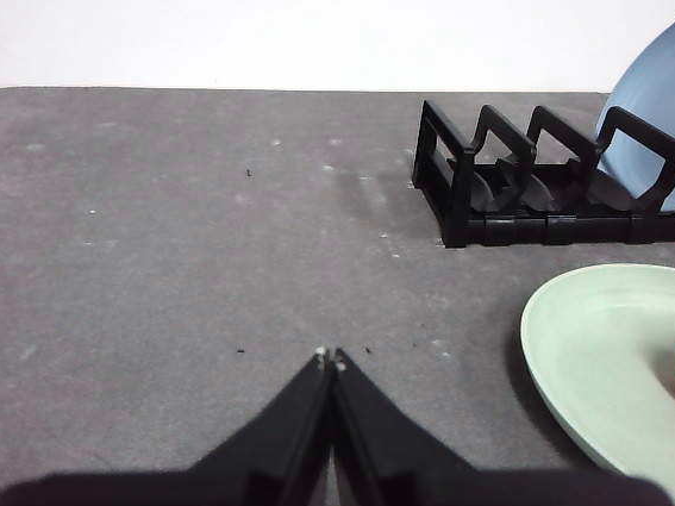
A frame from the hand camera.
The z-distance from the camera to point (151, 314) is 13 inches.
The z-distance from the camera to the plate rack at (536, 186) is 18 inches.
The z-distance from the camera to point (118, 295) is 13 inches.
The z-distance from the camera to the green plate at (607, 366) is 12 inches.
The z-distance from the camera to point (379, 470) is 3 inches.
